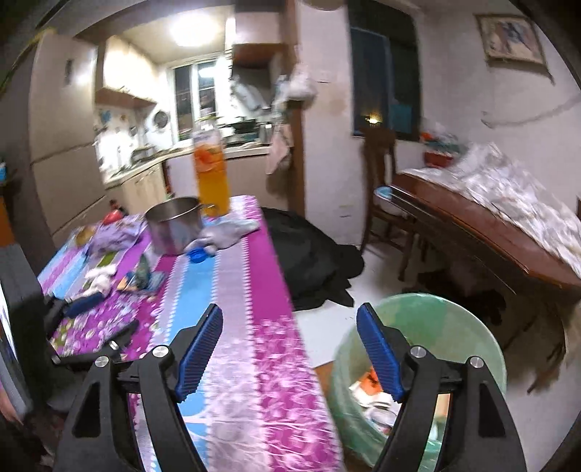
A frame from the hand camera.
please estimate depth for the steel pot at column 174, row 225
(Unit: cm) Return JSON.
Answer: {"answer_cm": 40.8}
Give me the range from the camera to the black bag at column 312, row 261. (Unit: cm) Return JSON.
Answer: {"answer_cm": 137.3}
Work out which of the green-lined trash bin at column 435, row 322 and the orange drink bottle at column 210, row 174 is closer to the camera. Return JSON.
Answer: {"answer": "green-lined trash bin"}
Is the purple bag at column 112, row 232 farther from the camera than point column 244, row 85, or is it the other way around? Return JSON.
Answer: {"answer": "point column 244, row 85"}
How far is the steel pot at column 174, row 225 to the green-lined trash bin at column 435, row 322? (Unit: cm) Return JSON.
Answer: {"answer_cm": 52.2}
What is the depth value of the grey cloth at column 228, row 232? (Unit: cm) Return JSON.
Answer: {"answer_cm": 45.1}
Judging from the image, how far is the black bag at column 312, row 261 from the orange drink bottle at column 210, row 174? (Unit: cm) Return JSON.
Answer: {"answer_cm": 94.3}
